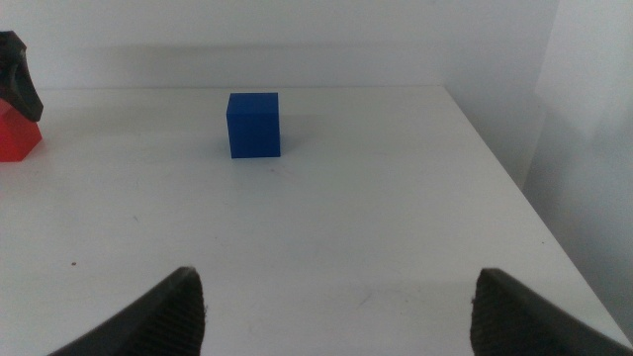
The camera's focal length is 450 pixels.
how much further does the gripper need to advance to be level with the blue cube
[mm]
339 millimetres
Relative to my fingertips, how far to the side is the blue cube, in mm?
left 68 millimetres
